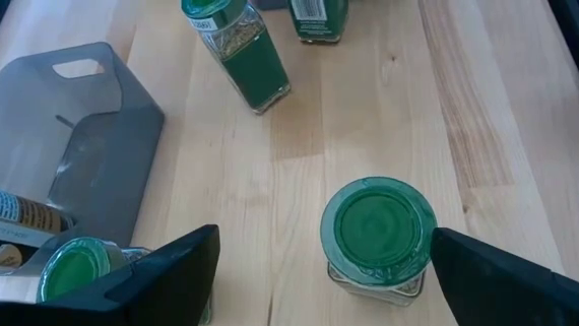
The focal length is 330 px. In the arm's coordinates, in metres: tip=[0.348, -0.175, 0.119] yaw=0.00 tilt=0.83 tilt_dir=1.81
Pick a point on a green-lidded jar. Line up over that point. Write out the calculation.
Green-lidded jar: pixel (378, 229)
Where the gripper would land: (326, 257)
Error right in the picture ~ 0.020 m
Error up in the picture ~ 0.009 m
Picture right, in the arm's axes = (cos(yaw), sin(yaw)) = (cos(0.00), sin(0.00)) = (1.000, 0.000)
Picture up, in the arm's axes = (-sin(yaw), cos(yaw)) = (0.000, 1.000)
Move = error right * picture right + error up * picture up = 0.020 * (1.000, 0.000) + 0.009 * (0.000, 1.000) = (0.020, 0.009) m
New position = tip + move = (0.348, -0.175) + (0.020, 0.009) = (0.368, -0.166) m
Length of the move = sqrt(0.020**2 + 0.009**2) = 0.022 m
Lined up already (within 0.02 m)? 0.022 >= 0.02, so no
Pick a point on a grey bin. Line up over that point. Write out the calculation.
Grey bin: pixel (92, 152)
Where the gripper would land: (326, 257)
Error right in the picture ~ -0.251 m
Error up in the picture ~ 0.148 m
Picture right, in the arm's axes = (cos(yaw), sin(yaw)) = (cos(0.00), sin(0.00)) = (1.000, 0.000)
Picture up, in the arm's axes = (-sin(yaw), cos(yaw)) = (0.000, 1.000)
Move = error right * picture right + error up * picture up = -0.251 * (1.000, 0.000) + 0.148 * (0.000, 1.000) = (-0.251, 0.148) m
New position = tip + move = (0.348, -0.175) + (-0.251, 0.148) = (0.097, -0.027) m
Length of the move = sqrt((-0.251)**2 + 0.148**2) = 0.291 m
Lined up already (within 0.02 m)? 0.291 >= 0.02, so no
